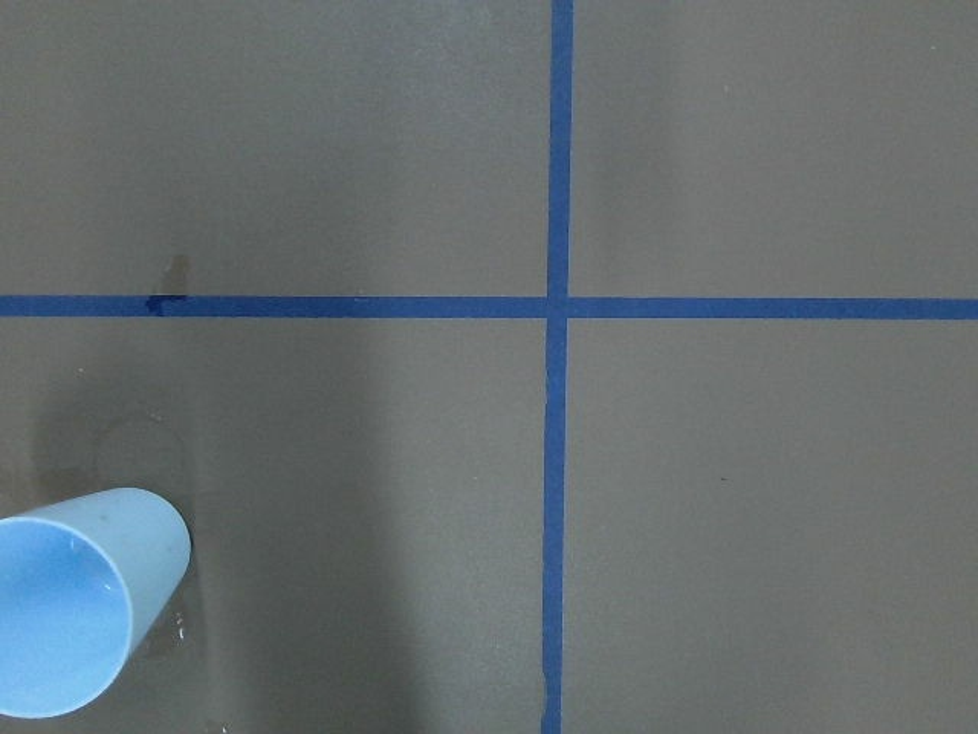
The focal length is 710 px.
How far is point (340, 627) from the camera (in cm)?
34.8
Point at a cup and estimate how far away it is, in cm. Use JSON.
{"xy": [55, 620], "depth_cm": 31.1}
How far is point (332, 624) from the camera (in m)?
0.348
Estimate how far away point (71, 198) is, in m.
0.326
